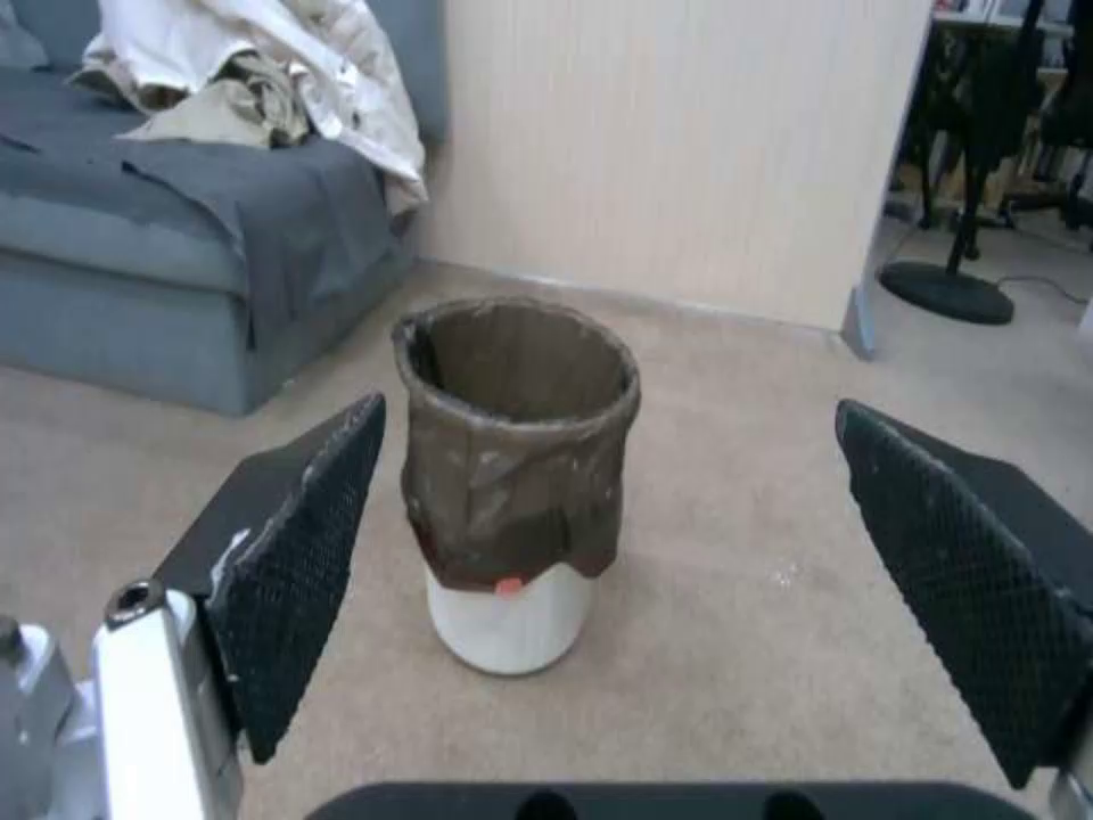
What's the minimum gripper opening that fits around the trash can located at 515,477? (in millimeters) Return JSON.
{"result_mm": 216}

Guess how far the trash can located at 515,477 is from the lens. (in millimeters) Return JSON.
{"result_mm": 482}

